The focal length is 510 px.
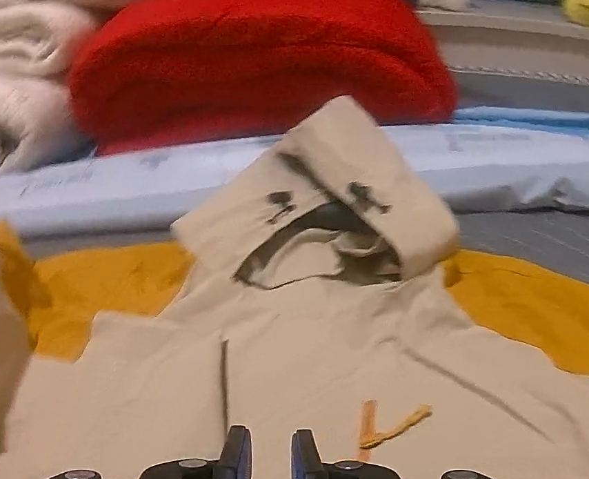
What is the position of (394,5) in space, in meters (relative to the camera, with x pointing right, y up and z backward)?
(0.161, 0.381, -0.767)

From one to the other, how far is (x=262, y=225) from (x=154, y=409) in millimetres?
210

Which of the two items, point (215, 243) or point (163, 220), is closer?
point (215, 243)

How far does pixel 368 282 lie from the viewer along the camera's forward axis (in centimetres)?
43.3

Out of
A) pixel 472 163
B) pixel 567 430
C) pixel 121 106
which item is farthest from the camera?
pixel 121 106

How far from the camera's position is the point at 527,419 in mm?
300

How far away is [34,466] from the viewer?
0.971 feet

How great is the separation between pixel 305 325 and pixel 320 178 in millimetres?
176

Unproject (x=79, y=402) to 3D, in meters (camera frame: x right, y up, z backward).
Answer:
(-0.160, -0.117, -0.346)

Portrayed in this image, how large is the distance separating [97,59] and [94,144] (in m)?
0.160

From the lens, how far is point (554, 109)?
860 millimetres

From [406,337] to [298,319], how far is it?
8.6 centimetres

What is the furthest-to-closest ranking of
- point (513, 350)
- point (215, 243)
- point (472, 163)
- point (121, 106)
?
point (121, 106) > point (472, 163) > point (215, 243) > point (513, 350)

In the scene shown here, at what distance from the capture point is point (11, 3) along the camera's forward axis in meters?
0.761

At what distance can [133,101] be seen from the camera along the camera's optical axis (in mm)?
755

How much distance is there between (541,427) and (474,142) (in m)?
0.462

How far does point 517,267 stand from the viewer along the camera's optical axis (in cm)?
44.3

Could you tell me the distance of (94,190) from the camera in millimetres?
668

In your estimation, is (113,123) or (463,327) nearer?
(463,327)

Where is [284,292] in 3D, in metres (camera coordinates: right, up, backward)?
(-0.008, -0.044, -0.434)

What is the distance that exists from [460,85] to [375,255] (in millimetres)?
718

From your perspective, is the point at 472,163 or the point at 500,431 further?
the point at 472,163

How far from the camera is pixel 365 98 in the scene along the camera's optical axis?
2.330 feet
